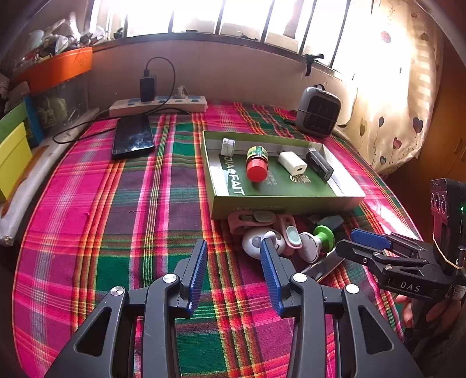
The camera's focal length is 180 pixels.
<question>An arm moving in from the image's right side grabs the first object it reaches horizontally. Which is it, the power strip or the white charger? Format: JSON</question>
<answer>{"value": "the white charger"}</answer>
<question>Suppose the red-capped bottle at pixel (257,164) and the power strip swapped spots. In the image, which side of the red-capped bottle at pixel (257,164) would the power strip then be on: right or left? Format: JSON</question>
<answer>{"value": "right"}</answer>
<question>Would nudging the camera rightward bring the black phone closer to the middle of the view? Format: JSON</question>
<answer>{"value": "no"}</answer>
<question>Say someone nudges the black phone straight away from the middle of the picture. Would it slide right or left? Format: JSON</question>
<answer>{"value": "left"}</answer>
<question>If each object's y is its pixel distance from the top edge of the image, which is farther from zero, the power strip or the white charger? Format: JSON</question>
<answer>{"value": "the white charger"}</answer>
